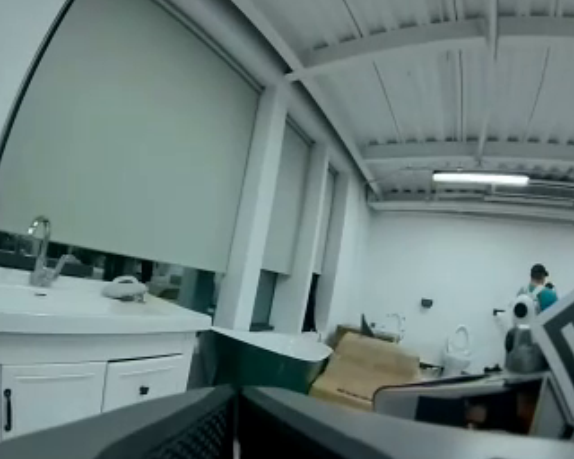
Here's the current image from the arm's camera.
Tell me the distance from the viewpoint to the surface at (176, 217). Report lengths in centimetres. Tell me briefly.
Measured from the camera, the surface at (176, 217) is 161.3 cm away.
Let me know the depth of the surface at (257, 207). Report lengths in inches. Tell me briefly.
The camera is separated from the surface at (257, 207) by 81.9 in.
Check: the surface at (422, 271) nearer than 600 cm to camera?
Yes
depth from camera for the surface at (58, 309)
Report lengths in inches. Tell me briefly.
Relative to the camera, the surface at (58, 309) sits at a depth of 21.6 in.
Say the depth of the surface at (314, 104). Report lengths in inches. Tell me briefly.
From where the picture was taken, the surface at (314, 104) is about 112.9 in away.
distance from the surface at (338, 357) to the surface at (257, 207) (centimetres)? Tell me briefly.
Between the surface at (338, 357) and the surface at (257, 207), the distance is 124.3 cm.
